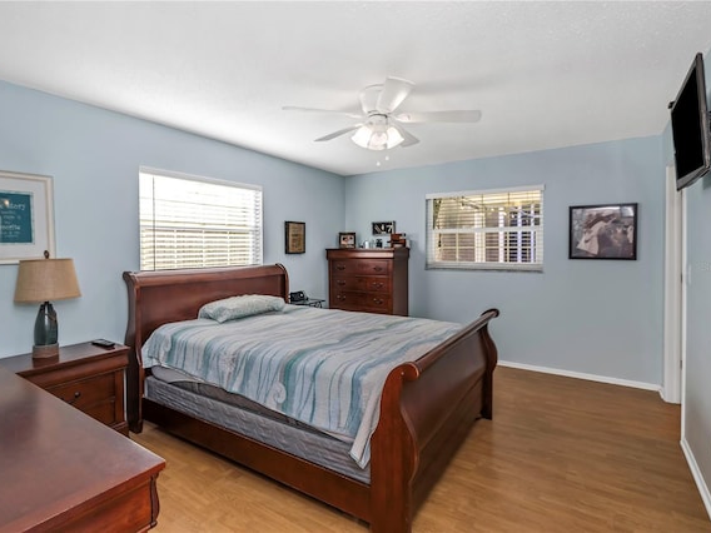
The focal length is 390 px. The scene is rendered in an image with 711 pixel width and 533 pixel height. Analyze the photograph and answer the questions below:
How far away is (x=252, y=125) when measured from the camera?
3.40 m

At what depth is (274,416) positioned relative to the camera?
7.41 feet

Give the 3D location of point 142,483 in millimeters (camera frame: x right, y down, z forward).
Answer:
(-501, 510, 910)

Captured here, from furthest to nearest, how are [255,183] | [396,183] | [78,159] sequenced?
[396,183], [255,183], [78,159]

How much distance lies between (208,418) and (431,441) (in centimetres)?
147

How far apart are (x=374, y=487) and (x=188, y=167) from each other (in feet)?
10.2

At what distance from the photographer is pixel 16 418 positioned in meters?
1.18

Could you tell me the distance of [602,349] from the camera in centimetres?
416

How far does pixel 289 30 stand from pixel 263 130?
1.67 meters

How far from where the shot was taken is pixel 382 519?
185 cm

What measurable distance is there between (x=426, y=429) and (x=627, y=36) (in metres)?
2.28

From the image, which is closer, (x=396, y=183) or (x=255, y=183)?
(x=255, y=183)

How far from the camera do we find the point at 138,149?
3.21 meters

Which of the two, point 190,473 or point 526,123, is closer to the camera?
point 190,473

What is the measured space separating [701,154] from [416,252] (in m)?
3.51

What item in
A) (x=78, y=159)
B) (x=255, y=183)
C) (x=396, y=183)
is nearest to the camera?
(x=78, y=159)

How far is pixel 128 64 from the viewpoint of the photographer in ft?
7.44

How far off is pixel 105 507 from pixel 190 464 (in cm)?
191

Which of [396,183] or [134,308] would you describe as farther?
[396,183]

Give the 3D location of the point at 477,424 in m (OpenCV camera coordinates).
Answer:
(0.97, 1.27, 3.17)

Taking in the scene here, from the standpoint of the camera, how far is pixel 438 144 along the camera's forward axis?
4.09 metres

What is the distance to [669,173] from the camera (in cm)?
364

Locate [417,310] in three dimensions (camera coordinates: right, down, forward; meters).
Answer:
(0.82, 0.59, 5.27)
